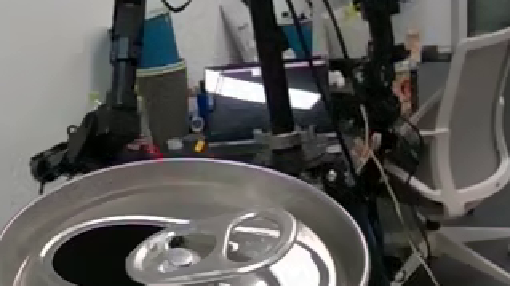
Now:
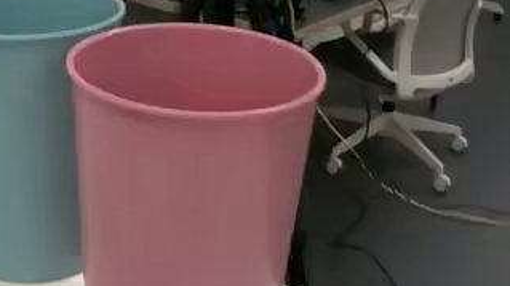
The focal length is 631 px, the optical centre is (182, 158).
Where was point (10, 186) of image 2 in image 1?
out of view
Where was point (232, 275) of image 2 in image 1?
out of view
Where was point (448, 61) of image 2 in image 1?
[487, 166]
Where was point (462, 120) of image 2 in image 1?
out of view
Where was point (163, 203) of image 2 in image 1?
out of view
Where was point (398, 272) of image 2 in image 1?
out of view
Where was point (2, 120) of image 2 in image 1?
out of view
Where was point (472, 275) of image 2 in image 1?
out of view
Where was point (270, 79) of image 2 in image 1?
out of view
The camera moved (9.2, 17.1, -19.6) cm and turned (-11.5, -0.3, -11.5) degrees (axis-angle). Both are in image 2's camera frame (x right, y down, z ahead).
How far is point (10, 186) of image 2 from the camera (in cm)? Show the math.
In image 1: out of view, so can't triangulate
Depth ≈ 48.9 cm
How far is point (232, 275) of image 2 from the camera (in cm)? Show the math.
In image 1: out of view, so can't triangulate
Depth ≈ 39.4 cm
